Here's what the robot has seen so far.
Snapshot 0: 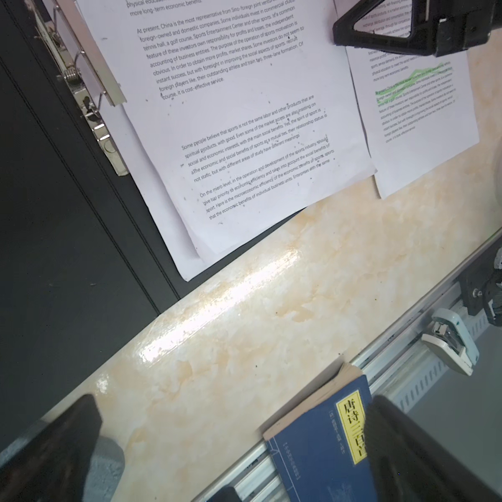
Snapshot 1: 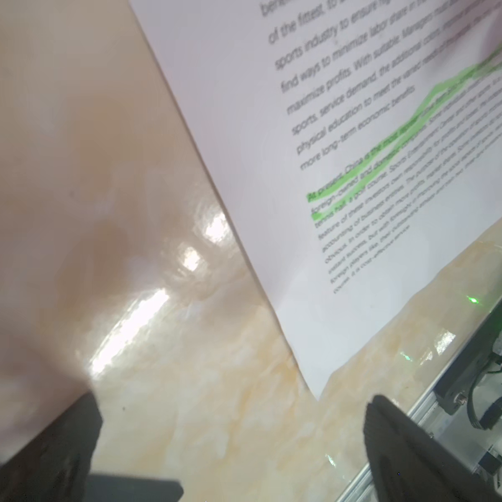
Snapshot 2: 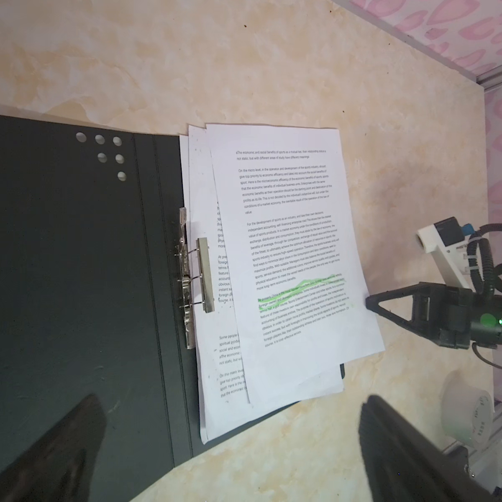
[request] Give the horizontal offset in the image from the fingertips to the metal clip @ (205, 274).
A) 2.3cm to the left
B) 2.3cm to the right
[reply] A
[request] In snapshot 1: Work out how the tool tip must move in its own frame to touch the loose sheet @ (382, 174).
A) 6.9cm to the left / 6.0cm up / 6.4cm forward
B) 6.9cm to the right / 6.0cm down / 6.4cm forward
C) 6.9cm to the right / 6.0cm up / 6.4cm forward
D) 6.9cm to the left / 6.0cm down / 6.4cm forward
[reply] C
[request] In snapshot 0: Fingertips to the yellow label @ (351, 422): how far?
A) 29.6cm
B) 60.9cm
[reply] A
